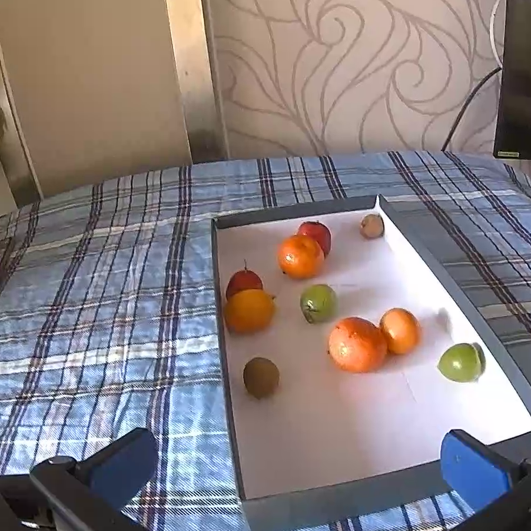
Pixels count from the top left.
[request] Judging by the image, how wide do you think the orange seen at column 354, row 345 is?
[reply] Close to 3.9 centimetres.
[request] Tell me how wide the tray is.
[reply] Probably around 18.6 centimetres.
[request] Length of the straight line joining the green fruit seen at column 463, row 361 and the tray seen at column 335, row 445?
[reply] Somewhere around 10.0 centimetres.
